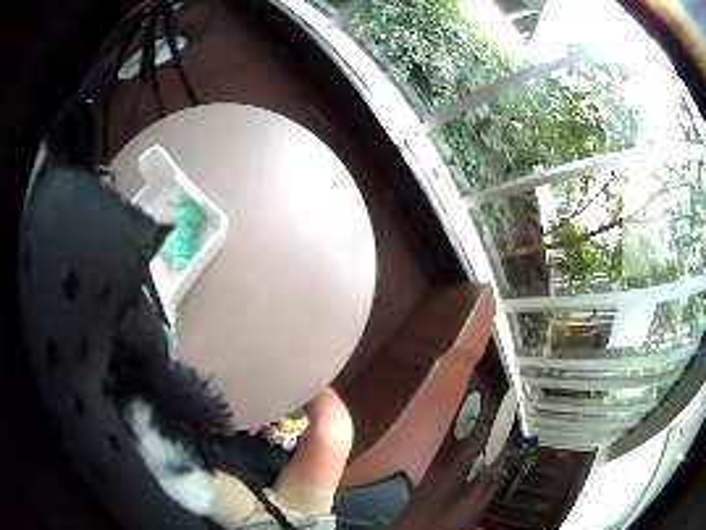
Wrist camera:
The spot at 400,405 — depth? 0.76 m
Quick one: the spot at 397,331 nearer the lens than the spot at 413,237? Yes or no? yes
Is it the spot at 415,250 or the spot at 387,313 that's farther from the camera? the spot at 415,250
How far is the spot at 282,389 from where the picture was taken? 0.48 m
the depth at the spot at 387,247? 1.36 m
